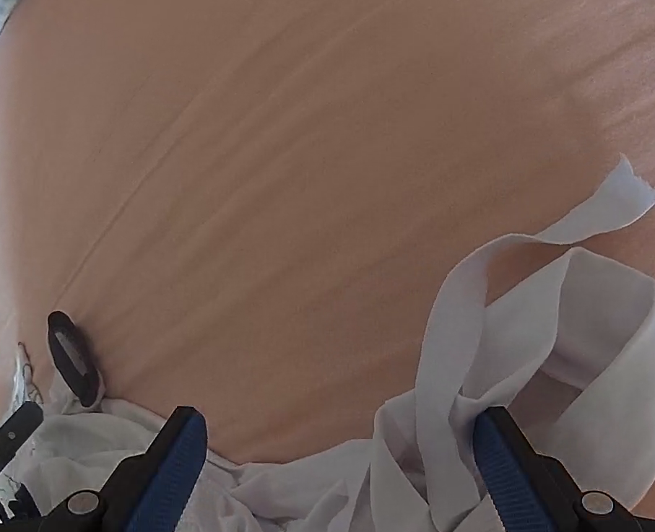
Q: Which sits in front relative to the camera, the surface at [640, 442] or the surface at [19, 101]? Answer in a sentence.
A: When the surface at [640, 442] and the surface at [19, 101] are compared by distance to the camera, the closer is the surface at [640, 442].
Q: Give me the range from the camera to the surface at [396, 283]. Answer in cm. A rough figure will do. Answer in a sentence.
A: The surface at [396, 283] lies at roughly 16cm from the camera.
Q: Pick the farther one: the surface at [243, 107] or the surface at [38, 189]. Answer in a sentence.
A: Looking at the surface at [243, 107] and the surface at [38, 189], the one further back is the surface at [38, 189].
Q: Estimate how far from the lens the surface at [326, 119] is. Answer in cm. A rough figure will do. Answer in a sentence.
A: The depth at the surface at [326, 119] is 18cm.
